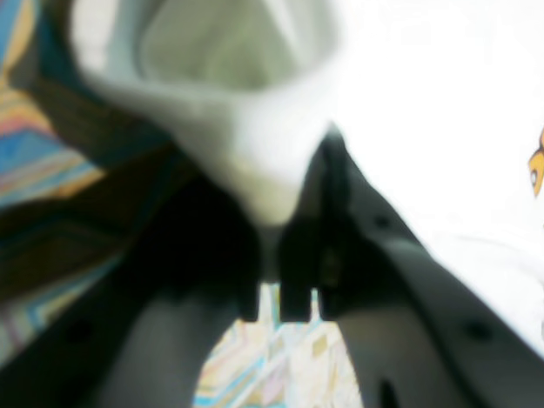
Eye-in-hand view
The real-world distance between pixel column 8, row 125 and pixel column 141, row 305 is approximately 3.6 cm.
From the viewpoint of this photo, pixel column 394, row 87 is 14.3 cm away.
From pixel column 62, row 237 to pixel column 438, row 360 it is 6.7 cm.
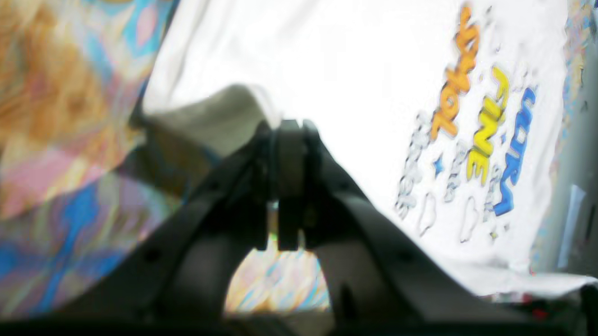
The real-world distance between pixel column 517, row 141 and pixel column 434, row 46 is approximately 28.5 cm.
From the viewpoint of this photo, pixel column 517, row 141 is 47.9 cm away.
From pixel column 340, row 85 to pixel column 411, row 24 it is 10.4 cm.
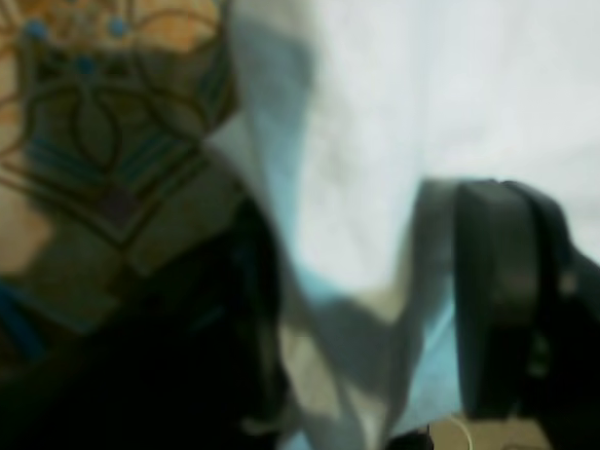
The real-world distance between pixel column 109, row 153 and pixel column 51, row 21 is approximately 2.2 cm.
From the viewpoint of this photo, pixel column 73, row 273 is 11.4 cm away.
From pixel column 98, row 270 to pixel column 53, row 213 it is 1.3 cm.
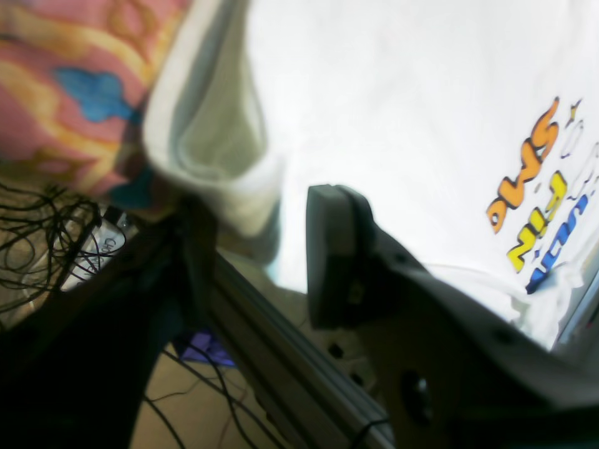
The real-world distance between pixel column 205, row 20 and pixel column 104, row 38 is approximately 2.7 cm.
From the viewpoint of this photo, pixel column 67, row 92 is 8.5 cm away.
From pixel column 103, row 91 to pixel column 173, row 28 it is 2.6 cm.
